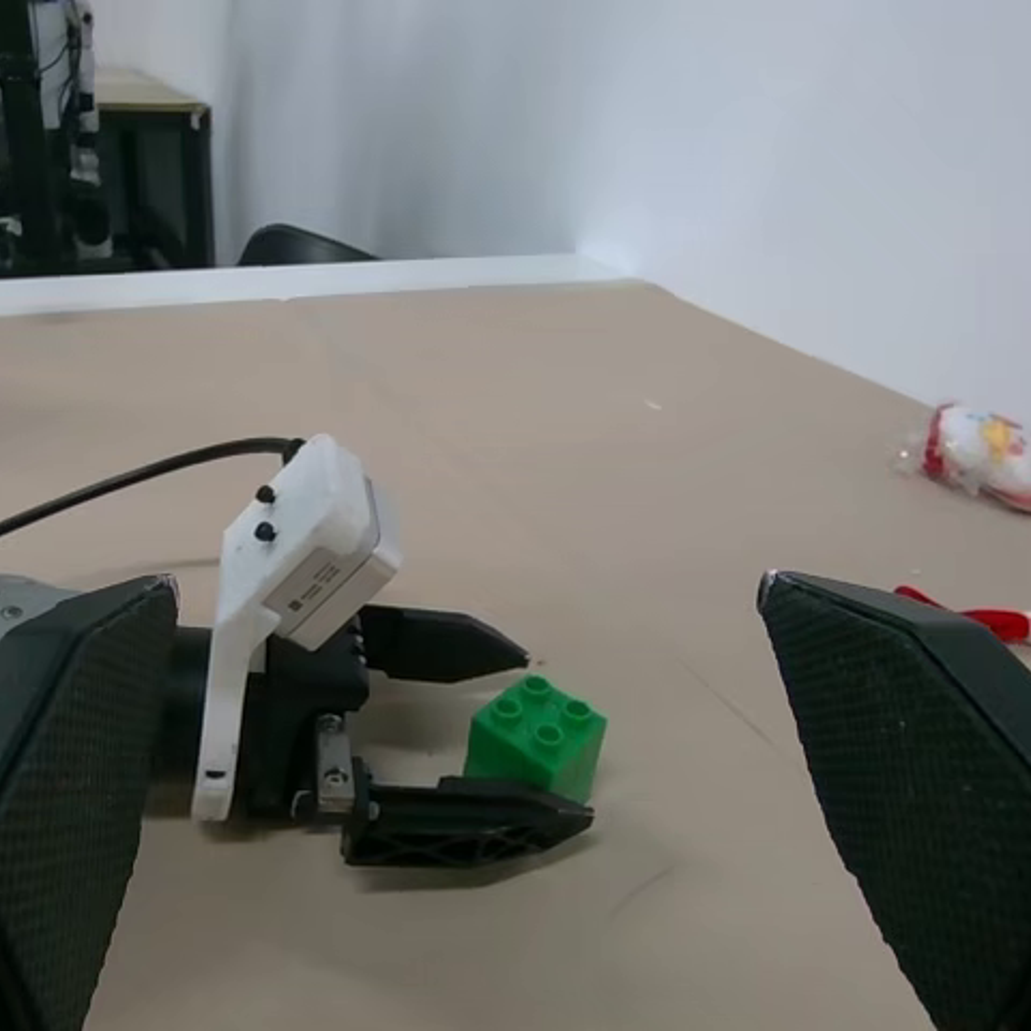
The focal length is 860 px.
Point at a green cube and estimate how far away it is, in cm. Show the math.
Pixel: (533, 737)
Endpoints: (471, 720), (599, 748)
Span in pixels = √((599 - 471)² + (748 - 720)²) = 131 px
Physical span ≈ 4.0 cm
Depth = focal length · physical span / span in pixels = 860 · 4.0 / 131 = 26.3 cm
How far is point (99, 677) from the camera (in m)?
0.08
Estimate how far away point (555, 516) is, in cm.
43.7
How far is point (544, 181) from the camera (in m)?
0.93
